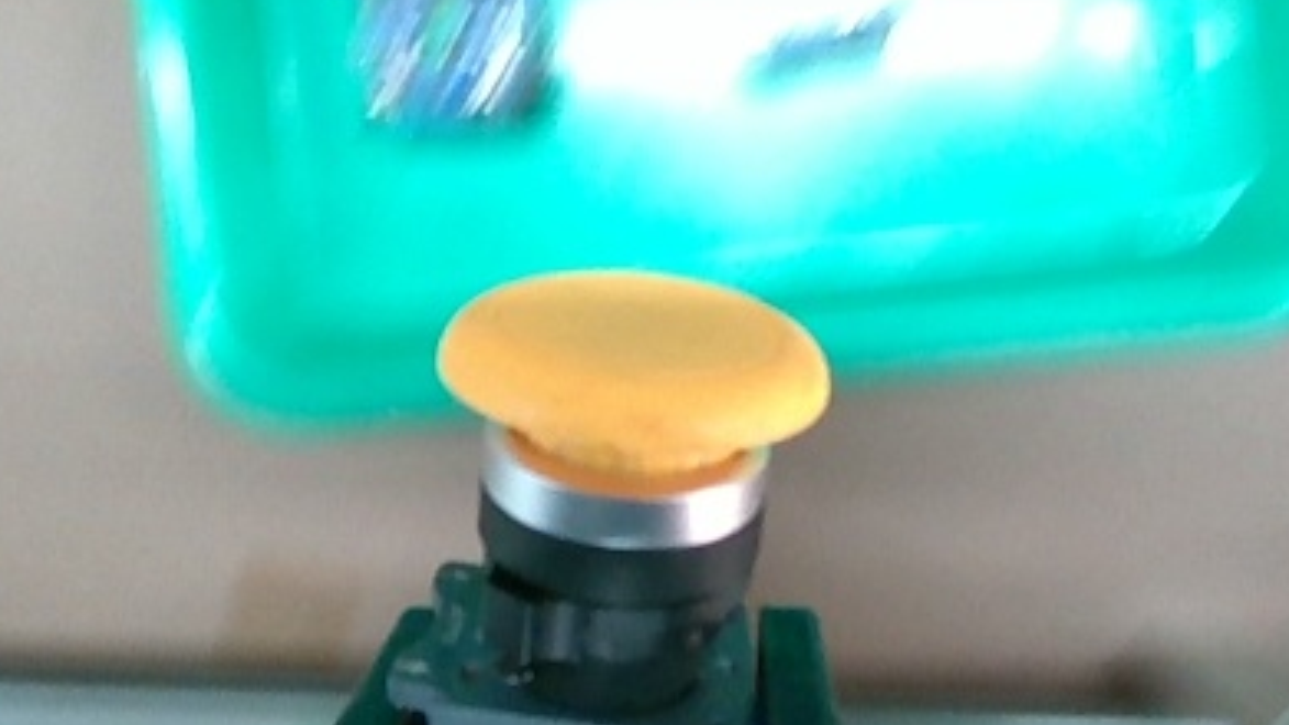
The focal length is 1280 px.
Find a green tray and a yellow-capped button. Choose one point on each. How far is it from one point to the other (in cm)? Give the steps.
Green tray: at (1119, 133), depth ≈ 27.4 cm
Yellow-capped button: at (647, 380), depth ≈ 12.4 cm
Difference across the image ≈ 10.1 cm
Depth difference = 27.4 - 12.4 = 15.0 cm
Total distance = sqrt(difference across the image^2 + depth difference^2) = sqrt(10.1^2 + 15.0^2) = 18.1 cm
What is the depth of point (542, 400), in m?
0.122
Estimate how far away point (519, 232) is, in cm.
28.7
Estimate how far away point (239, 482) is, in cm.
29.4
